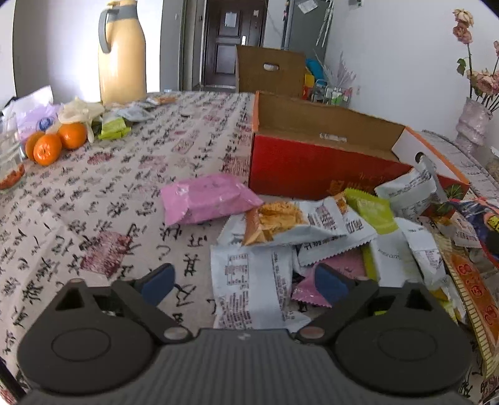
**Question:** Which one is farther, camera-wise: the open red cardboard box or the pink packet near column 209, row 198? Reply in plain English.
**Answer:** Of the open red cardboard box and the pink packet near column 209, row 198, the one farther from the camera is the open red cardboard box.

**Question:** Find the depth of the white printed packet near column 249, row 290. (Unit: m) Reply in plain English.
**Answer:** The distance between the lens and the white printed packet near column 249, row 290 is 0.147m.

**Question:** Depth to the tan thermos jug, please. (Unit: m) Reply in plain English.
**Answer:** Along the camera's viewing axis, the tan thermos jug is 0.437m out.

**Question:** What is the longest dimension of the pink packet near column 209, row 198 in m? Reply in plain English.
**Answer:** Judging from the image, the pink packet near column 209, row 198 is about 0.082m long.

